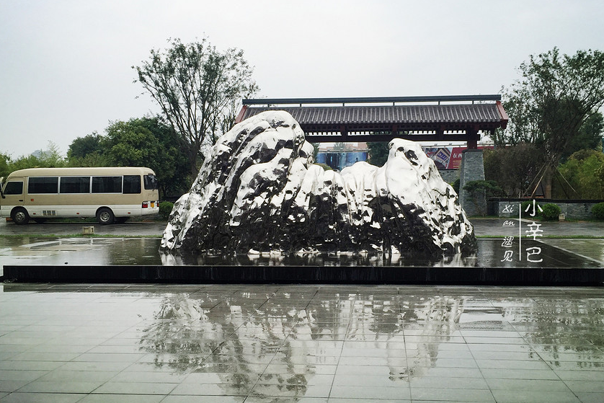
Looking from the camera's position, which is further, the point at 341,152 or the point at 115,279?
the point at 341,152

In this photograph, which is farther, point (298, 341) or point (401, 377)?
point (298, 341)

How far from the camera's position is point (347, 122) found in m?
23.4

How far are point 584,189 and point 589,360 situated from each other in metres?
23.7

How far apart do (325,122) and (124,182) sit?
8451mm

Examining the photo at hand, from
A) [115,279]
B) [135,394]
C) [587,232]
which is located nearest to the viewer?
[135,394]

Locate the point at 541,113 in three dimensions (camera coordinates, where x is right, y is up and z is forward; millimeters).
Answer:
(11055, 4060, 25211)

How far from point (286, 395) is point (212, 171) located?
19.6ft

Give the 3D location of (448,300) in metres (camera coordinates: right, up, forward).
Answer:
(1.64, -1.11, 6.16)

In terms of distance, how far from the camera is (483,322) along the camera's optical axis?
16.9 feet

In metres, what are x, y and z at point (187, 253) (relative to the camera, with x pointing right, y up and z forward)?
(-1.75, -0.79, 8.61)

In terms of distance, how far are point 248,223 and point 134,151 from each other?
19.7 meters

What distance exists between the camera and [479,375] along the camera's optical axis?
372cm

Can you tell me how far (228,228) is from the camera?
8.49 metres

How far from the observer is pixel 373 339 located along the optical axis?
4630 mm

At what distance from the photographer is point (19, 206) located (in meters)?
20.8

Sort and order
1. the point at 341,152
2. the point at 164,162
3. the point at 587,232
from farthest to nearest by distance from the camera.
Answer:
the point at 341,152 > the point at 164,162 > the point at 587,232

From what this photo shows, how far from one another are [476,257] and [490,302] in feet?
6.76

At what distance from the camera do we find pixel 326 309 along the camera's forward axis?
19.0 feet

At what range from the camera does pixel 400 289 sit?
680cm

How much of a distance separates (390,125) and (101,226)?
11875 mm

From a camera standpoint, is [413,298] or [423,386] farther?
[413,298]

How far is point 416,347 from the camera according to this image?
4375 mm
